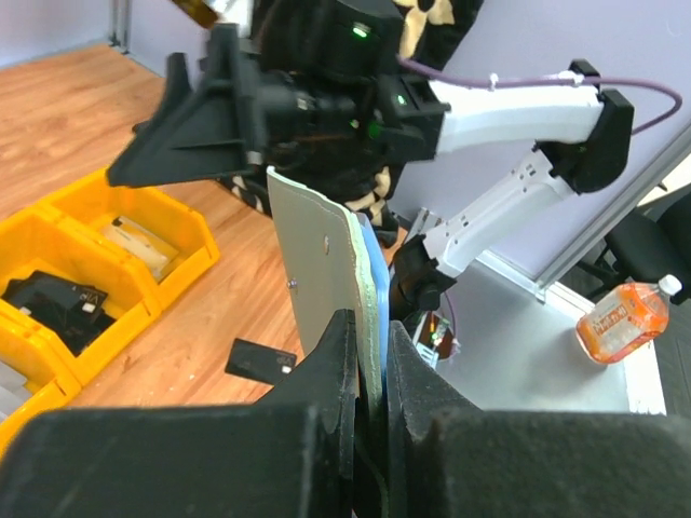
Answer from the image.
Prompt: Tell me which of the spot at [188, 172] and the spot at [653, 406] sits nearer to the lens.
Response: The spot at [188, 172].

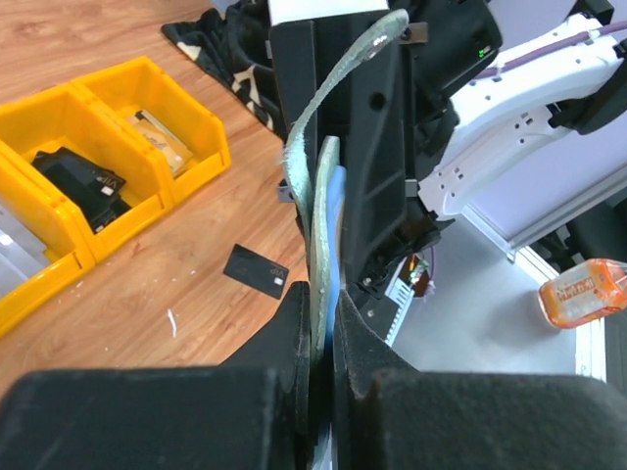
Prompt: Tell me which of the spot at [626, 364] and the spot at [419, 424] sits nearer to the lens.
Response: The spot at [419, 424].

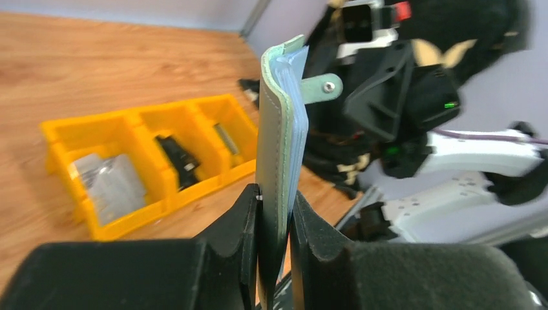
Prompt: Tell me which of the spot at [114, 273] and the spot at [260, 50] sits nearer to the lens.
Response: The spot at [114, 273].

